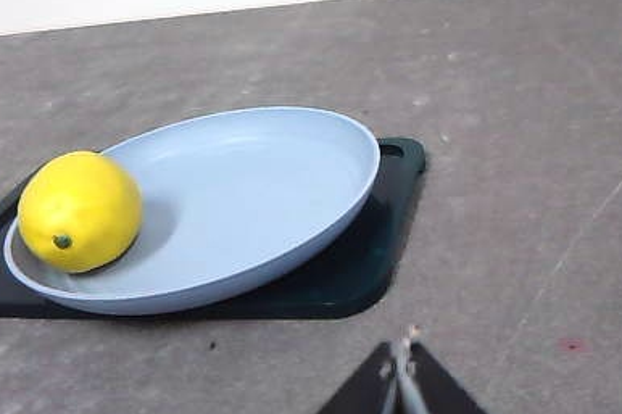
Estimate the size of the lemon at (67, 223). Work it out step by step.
Real span ≈ 6.0 cm
Edges: (36, 255), (123, 169)
Apparent span = sqrt((123 - 36)^2 + (255 - 169)^2) = 122 px
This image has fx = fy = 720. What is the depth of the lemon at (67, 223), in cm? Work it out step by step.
Depth = focal length * real span / apparent span = 720 * 6.0 / 122 = 35.4 cm
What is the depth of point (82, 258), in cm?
35.6
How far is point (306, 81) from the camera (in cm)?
58.9
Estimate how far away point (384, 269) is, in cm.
34.6
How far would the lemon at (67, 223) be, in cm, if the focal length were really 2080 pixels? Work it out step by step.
Depth = focal length * real span / apparent span = 2080 * 6.0 / 122 = 102.3 cm
